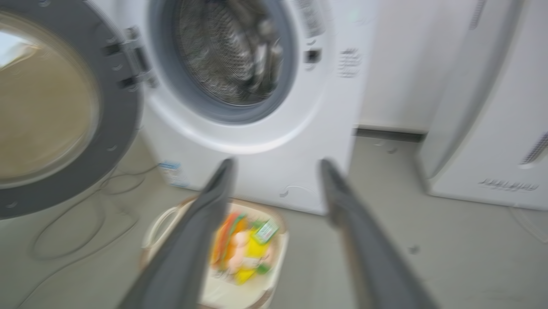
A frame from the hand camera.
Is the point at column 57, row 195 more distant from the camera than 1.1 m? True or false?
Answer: false
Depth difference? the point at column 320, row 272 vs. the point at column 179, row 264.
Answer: 0.484 m
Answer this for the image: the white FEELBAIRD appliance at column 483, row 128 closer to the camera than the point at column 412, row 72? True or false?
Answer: true
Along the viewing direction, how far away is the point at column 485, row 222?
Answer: 0.612 m
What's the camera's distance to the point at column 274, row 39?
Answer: 0.743 m
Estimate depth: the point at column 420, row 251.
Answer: 0.567 m
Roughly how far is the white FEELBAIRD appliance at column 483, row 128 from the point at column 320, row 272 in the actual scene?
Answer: 0.555 m
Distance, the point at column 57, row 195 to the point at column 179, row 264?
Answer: 0.597 m
